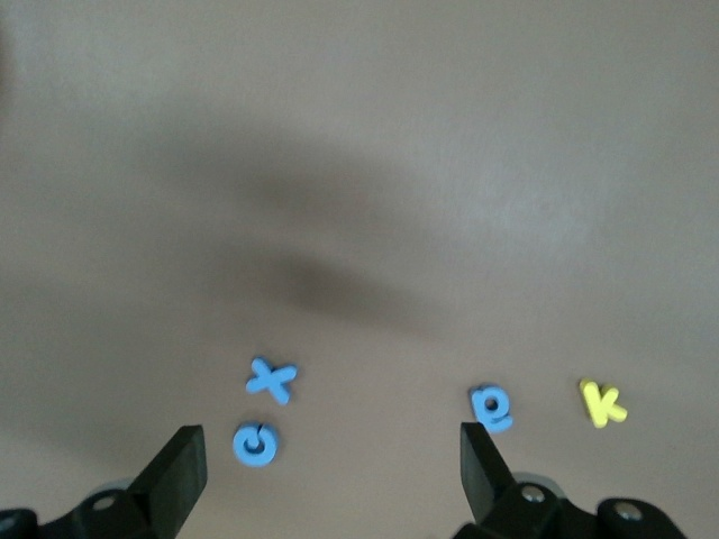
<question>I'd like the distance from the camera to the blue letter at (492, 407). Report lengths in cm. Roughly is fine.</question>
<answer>30 centimetres</answer>
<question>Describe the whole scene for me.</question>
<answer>A few small, colourful letter shapes lie on a plain greyish-beige surface, with three blue ones and a yellow one. Two black gripper fingers reach in from the bottom corners, and the upper part of the surface is empty apart from soft shadows.</answer>
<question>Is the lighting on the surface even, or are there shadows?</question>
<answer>Uneven, with soft dark shadows</answer>
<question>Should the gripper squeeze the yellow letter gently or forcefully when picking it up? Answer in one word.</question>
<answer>Gently</answer>
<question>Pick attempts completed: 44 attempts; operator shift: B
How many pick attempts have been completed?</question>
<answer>44 attempts</answer>
